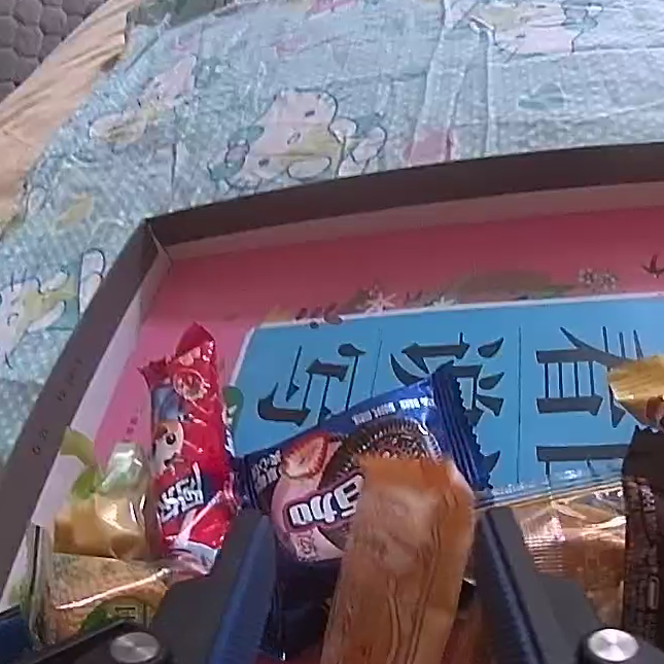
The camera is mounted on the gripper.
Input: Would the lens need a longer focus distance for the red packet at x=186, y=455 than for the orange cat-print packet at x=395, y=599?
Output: yes
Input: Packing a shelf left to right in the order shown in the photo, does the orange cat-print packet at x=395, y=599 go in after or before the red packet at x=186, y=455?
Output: after
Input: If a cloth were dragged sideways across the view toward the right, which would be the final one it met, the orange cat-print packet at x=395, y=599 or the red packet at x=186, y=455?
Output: the orange cat-print packet
